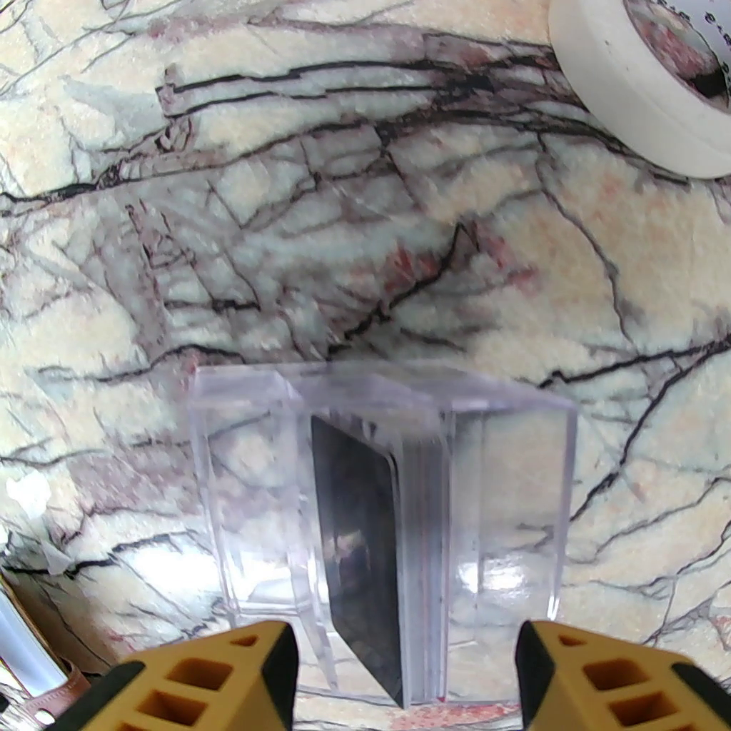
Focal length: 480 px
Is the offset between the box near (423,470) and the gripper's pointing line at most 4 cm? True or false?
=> true
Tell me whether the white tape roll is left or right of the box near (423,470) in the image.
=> right
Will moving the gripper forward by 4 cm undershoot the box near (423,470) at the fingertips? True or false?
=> false
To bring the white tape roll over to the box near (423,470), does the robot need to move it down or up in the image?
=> down
